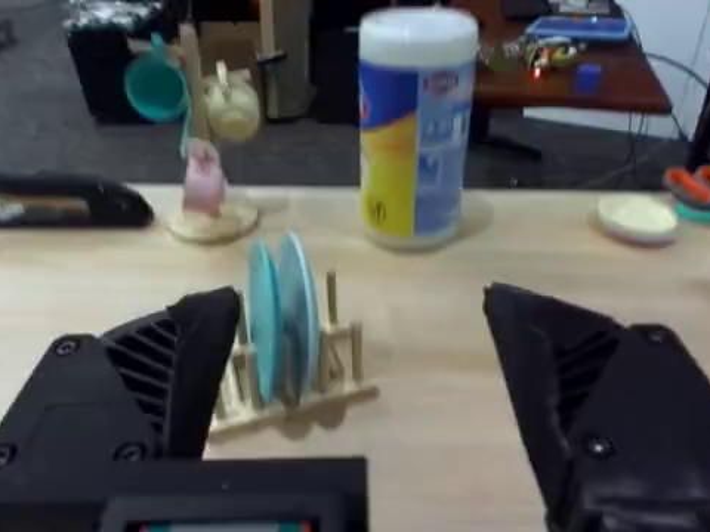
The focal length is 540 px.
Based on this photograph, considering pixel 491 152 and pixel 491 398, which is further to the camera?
pixel 491 152

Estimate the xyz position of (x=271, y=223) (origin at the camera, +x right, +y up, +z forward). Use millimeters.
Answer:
(-96, 49, 624)

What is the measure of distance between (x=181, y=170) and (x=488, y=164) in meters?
1.547

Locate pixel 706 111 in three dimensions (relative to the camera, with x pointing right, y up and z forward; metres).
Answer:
(1.360, 0.600, 2.075)

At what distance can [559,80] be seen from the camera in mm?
1337

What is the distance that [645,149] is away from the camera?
8.902ft

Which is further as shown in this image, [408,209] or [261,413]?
[408,209]

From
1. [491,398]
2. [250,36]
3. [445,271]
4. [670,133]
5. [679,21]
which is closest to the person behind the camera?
[491,398]

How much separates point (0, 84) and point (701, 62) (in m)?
4.525

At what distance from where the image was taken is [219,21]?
334.4 cm

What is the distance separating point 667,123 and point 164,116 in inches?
114.25

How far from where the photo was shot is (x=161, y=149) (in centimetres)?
298.3

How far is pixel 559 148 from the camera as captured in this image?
2.759 metres

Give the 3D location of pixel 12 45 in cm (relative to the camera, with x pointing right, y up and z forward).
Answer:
(-316.0, 204.5, 497.3)

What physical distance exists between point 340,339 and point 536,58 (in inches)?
48.05

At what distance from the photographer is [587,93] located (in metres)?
1.269

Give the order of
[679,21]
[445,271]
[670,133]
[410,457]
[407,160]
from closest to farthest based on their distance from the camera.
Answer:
[410,457]
[407,160]
[445,271]
[679,21]
[670,133]

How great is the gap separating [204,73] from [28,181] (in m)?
2.758

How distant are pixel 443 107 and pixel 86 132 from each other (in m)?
3.260

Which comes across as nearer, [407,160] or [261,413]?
[261,413]

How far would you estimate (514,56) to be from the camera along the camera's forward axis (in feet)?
4.708

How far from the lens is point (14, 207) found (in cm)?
63.1

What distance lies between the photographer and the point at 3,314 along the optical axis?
1.639 ft
